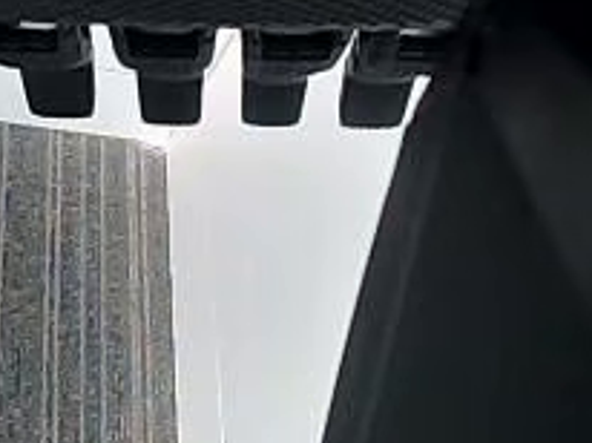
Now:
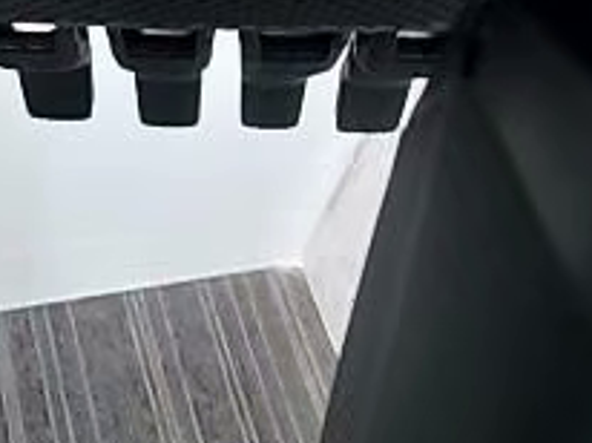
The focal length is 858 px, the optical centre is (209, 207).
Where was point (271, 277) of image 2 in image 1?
[131, 150]
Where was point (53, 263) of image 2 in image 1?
out of view
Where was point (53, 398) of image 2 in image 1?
out of view
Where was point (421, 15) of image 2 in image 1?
on the gripper
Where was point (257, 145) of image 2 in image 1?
out of view
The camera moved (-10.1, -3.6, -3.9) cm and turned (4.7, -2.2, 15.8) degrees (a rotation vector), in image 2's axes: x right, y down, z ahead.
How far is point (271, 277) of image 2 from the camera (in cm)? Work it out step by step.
Same point in image 1: (131, 150)
Lens distortion: small
Without the rotation = (131, 150) rotated by (-4.7, 2.2, -15.8) degrees = (161, 238)
Disparity in x = 161 − 271 = -110 px
Pixels from centre = 161 − 209 = -48 px
Depth = (focal length × move right − pixels from centre × move ahead) ÷ disparity = (858 × (-10.1) − (-48) × (-3.9)) ÷ (-110) = (-8665.8 − 187.2) ÷ (-110) = -8853 ÷ (-110) = 80.5 cm
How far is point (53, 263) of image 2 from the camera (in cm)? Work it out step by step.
Same point in image 1: out of view, so can't triangulate
Depth ≈ 68.7 cm
